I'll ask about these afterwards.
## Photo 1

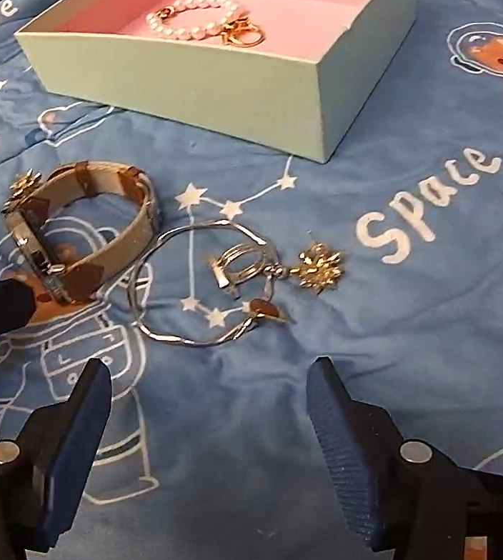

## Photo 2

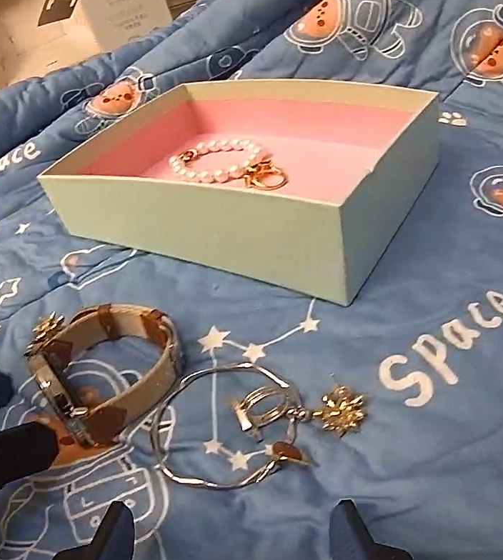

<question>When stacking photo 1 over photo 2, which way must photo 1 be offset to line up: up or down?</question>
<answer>down</answer>
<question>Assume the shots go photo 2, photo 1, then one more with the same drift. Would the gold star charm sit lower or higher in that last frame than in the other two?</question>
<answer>higher</answer>
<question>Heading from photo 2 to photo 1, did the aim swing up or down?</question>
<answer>down</answer>
